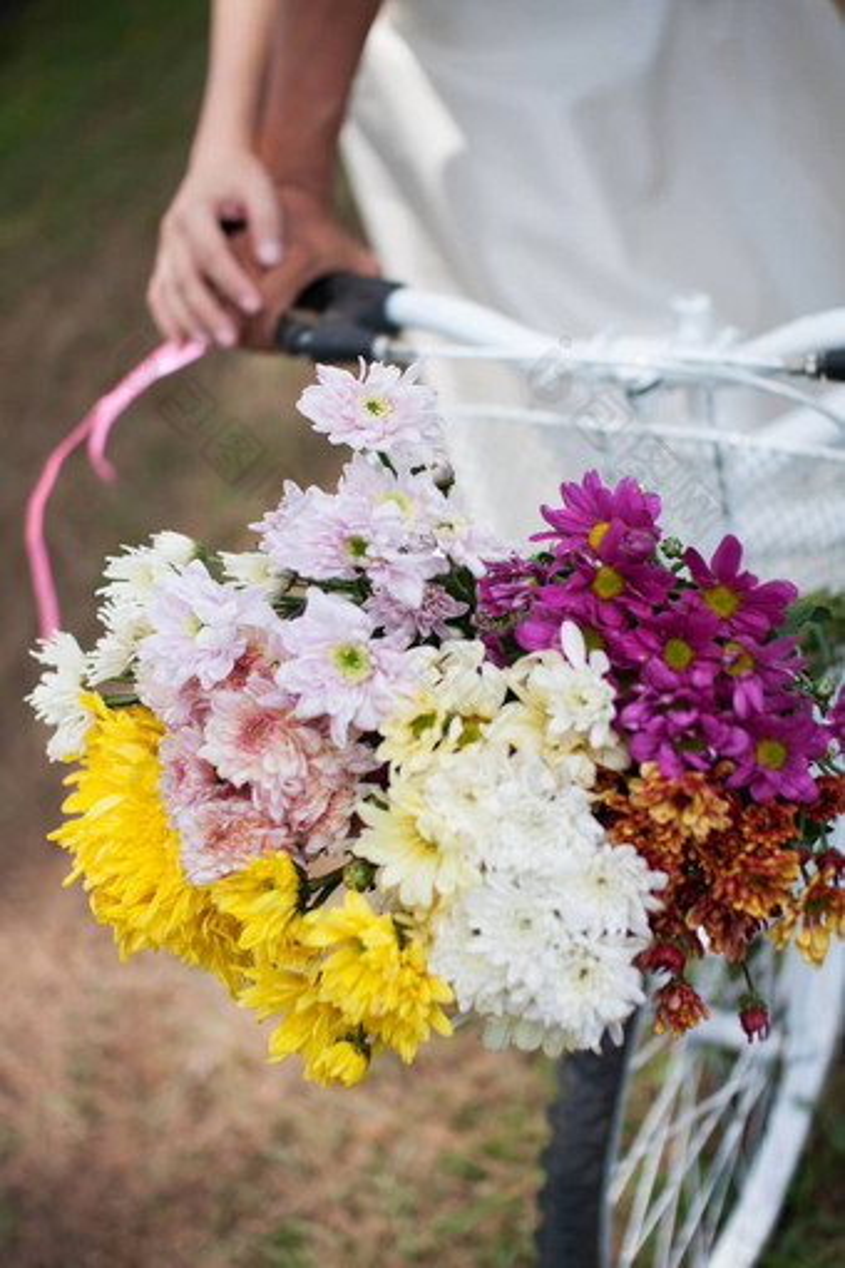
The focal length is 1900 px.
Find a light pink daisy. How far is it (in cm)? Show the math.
Pixel: (341, 665)
Endpoints: (309, 595), (376, 724)
Span in pixels = sqrt((376 - 309)^2 + (724 - 595)^2) = 145 px
Physical span ≈ 6.3 cm
Distance = focal length * physical span / span in pixels = 1900 * 6.3 / 145 = 82.6 cm
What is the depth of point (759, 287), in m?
1.488
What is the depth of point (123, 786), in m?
0.880
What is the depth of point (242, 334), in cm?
132.9
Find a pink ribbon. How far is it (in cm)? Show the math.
Pixel: (98, 461)
Endpoints: (41, 635), (162, 344)
Span in pixels = sqrt((162 - 41)^2 + (635 - 344)^2) = 315 px
Physical span ≈ 21.1 cm
Distance = focal length * physical span / span in pixels = 1900 * 21.1 / 315 = 127.3 cm
